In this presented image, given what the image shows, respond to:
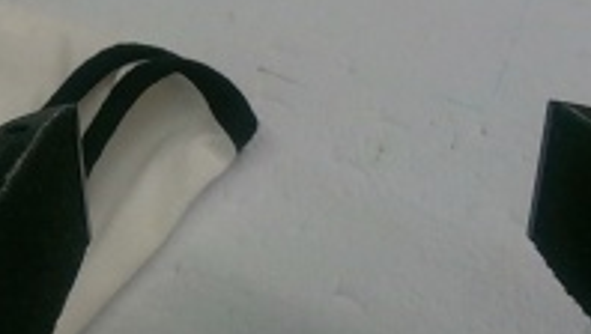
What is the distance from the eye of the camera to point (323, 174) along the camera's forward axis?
0.171m

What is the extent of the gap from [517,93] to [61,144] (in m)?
0.139

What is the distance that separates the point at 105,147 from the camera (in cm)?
17.0

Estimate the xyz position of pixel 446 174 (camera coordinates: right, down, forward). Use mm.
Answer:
(39, 2, 172)

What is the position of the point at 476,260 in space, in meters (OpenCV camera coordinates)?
(0.042, 0.022, 0.156)

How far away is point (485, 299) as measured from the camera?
15.0 cm

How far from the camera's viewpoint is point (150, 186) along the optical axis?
0.163 metres

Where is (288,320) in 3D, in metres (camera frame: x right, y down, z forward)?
(-0.002, 0.034, 0.145)

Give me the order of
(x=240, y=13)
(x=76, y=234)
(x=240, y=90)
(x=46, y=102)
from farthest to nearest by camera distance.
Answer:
1. (x=240, y=13)
2. (x=240, y=90)
3. (x=46, y=102)
4. (x=76, y=234)

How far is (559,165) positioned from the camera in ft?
0.322

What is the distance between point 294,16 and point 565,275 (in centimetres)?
13.5

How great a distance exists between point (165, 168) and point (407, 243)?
0.208ft

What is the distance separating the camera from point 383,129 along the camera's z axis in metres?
0.181

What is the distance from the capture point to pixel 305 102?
18.6 centimetres

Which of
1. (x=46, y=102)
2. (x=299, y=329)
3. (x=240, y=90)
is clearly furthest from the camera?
(x=240, y=90)

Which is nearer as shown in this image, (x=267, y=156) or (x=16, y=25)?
(x=267, y=156)

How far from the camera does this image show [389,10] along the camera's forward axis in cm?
21.3

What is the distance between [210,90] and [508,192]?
84mm

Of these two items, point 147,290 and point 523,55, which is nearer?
point 147,290

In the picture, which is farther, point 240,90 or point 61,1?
point 61,1

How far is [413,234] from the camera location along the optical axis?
16.0 centimetres

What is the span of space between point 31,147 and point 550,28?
0.576ft

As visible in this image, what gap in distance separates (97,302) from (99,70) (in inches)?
2.41
